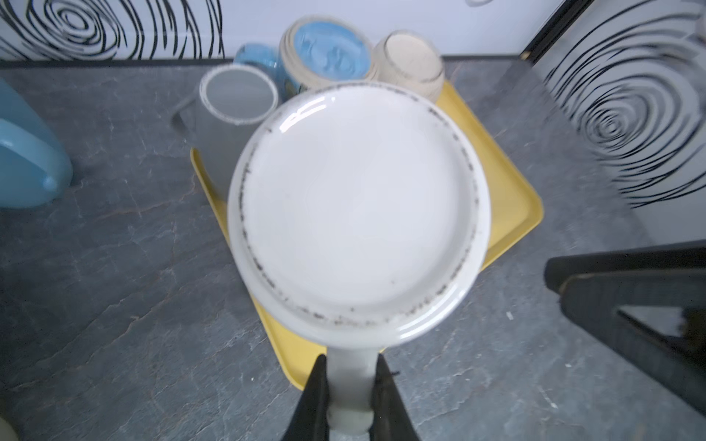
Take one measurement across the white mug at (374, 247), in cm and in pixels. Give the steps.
Real size ~ 6.9 cm
Edge pixels: (260, 304), (488, 192)
Size in the image = sqrt((488 - 260)**2 + (304 - 192)**2) = 254 px
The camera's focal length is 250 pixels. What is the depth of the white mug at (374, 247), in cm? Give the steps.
Depth = focal length * real size / size in the image = 250 * 6.9 / 254 = 6.8 cm
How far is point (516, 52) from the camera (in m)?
0.536
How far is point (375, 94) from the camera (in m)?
0.079
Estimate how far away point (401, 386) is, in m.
0.231
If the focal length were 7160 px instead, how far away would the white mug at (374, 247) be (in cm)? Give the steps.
Depth = focal length * real size / size in the image = 7160 * 6.9 / 254 = 194.5 cm
